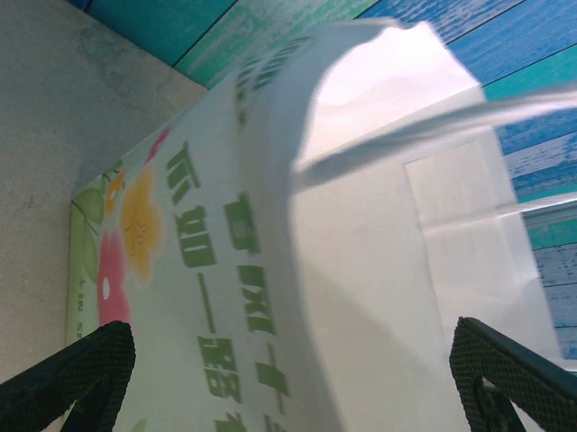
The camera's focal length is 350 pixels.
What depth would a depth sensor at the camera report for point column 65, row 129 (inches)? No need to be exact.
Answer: 11
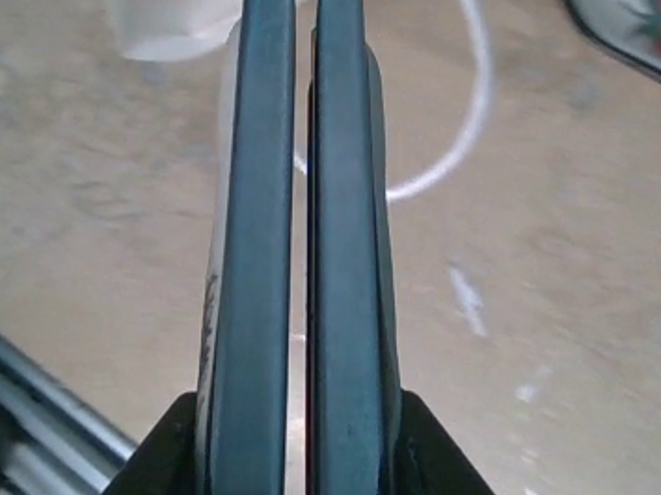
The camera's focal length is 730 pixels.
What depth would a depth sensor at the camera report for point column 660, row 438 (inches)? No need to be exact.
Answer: 12
